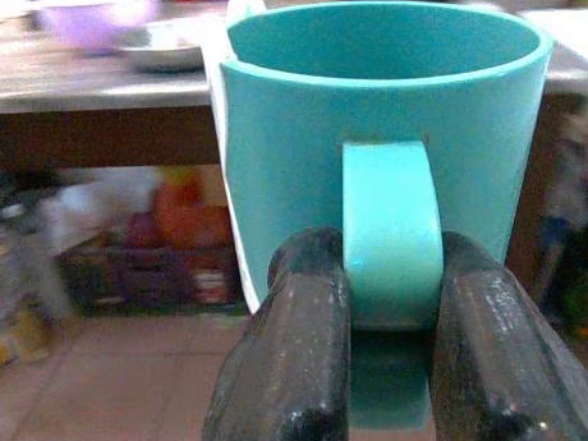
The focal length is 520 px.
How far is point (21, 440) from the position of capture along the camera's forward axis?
103.5 centimetres

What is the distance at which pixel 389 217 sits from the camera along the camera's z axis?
0.254 ft

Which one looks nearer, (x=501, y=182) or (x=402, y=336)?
(x=402, y=336)

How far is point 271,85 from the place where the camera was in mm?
93

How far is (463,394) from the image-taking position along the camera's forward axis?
62 mm

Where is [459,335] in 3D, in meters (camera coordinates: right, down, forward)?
(0.021, 0.014, 0.064)

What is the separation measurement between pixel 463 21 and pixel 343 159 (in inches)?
3.12

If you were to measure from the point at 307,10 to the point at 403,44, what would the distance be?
0.100ft

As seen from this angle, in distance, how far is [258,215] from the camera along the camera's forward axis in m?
0.118

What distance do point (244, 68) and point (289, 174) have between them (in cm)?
2.2

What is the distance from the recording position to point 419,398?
8.6cm

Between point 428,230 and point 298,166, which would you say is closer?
point 428,230

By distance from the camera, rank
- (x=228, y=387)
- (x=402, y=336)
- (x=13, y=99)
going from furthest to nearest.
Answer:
(x=13, y=99) → (x=402, y=336) → (x=228, y=387)

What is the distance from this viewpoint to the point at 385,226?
0.251 feet

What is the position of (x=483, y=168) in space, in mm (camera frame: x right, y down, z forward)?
(38, -11, 102)

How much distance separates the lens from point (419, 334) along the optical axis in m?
0.081

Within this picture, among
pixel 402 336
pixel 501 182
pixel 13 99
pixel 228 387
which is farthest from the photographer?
pixel 13 99

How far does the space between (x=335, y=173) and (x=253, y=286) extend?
54mm

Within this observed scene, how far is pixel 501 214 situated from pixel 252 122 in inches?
2.37

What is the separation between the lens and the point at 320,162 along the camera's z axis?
0.320ft

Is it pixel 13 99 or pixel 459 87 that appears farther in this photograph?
pixel 13 99

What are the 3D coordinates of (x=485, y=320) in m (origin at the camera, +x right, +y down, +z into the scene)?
(0.024, 0.012, 0.063)

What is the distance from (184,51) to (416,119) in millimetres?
515
